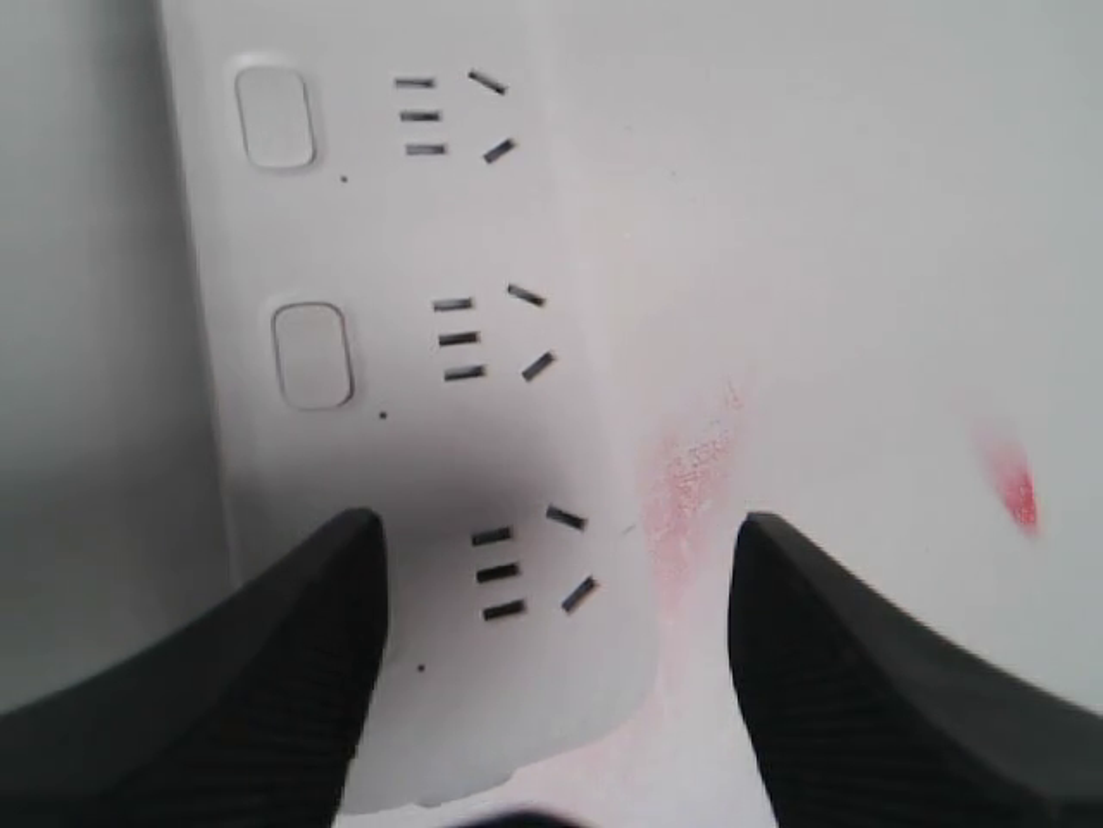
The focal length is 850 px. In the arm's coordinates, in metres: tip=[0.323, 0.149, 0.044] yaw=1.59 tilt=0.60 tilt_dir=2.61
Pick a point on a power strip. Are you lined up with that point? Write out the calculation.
Power strip: at (429, 433)
Going straight down, the gripper lands at: (496, 591)
Error right in the picture ≈ -0.012 m
Error up in the picture ≈ 0.027 m
Picture right, in the arm's axes = (cos(yaw), sin(yaw)) = (cos(1.59), sin(1.59)) = (-0.019, 1.000)
Picture up, in the arm's axes = (-sin(yaw), cos(yaw)) = (-1.000, -0.019)
Move = error right * picture right + error up * picture up = -0.012 * (-0.019, 1.000) + 0.027 * (-1.000, -0.019) = (-0.027, -0.013) m
Target = tip + move = (0.323, 0.149) + (-0.027, -0.013) = (0.296, 0.136) m
Distance to move = sqrt((-0.027)^2 + (-0.013)^2) = 0.030 m
Lined up (within 0.02 m)? 0.030 >= 0.02, so no
